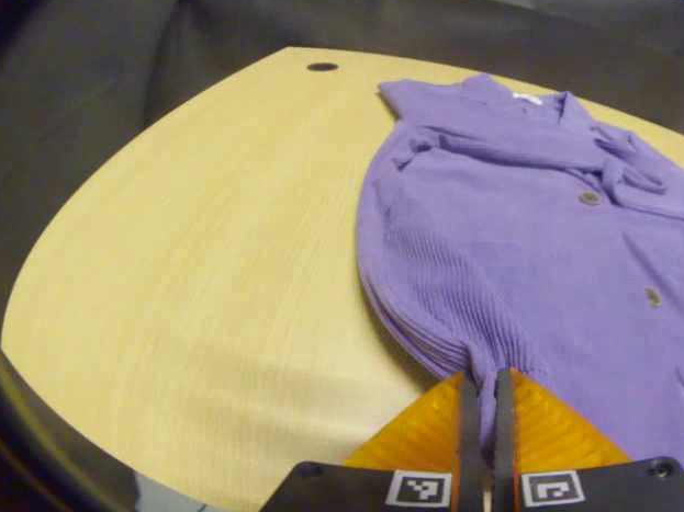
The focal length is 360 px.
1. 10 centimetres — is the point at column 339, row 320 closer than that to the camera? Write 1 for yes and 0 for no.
0
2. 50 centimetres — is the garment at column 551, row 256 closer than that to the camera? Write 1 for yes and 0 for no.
1
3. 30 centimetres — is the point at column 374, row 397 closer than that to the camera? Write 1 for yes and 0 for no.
1
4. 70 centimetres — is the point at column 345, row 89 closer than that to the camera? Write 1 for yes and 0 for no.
1
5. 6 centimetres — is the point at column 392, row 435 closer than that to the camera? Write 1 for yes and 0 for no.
0
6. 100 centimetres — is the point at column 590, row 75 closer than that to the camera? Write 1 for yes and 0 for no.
1
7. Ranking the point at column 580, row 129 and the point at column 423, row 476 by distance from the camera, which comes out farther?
The point at column 580, row 129 sits farther back.
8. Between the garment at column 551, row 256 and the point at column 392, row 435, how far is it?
Best guess: 22.1 centimetres.
